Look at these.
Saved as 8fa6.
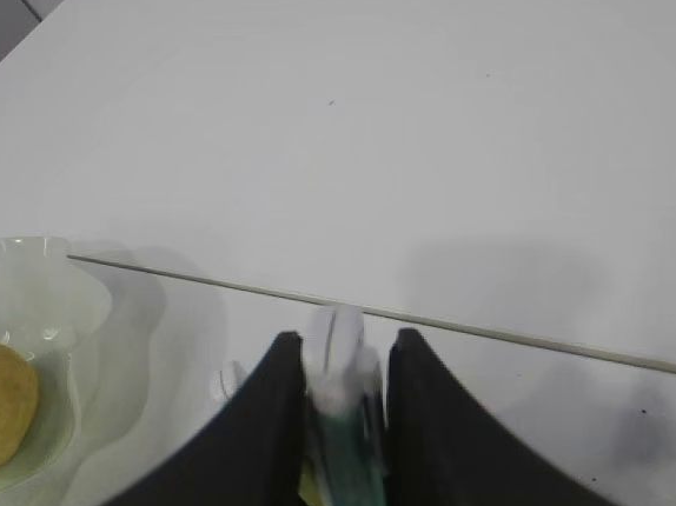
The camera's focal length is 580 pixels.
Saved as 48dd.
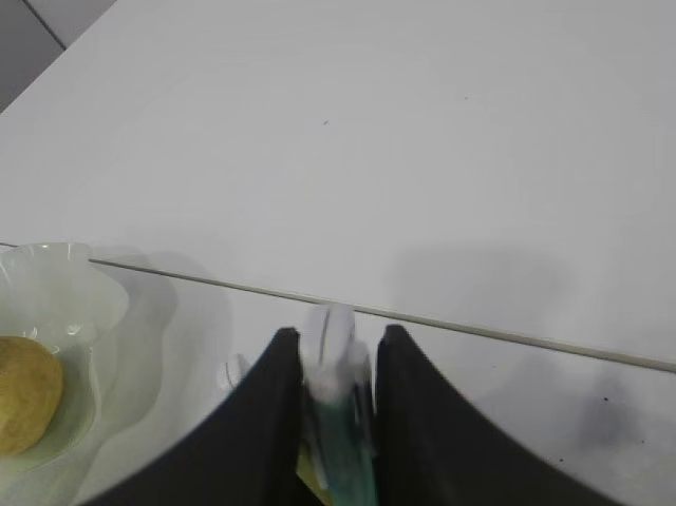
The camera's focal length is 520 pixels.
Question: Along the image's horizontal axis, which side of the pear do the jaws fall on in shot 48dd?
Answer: Right

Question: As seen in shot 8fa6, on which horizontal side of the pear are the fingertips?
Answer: Right

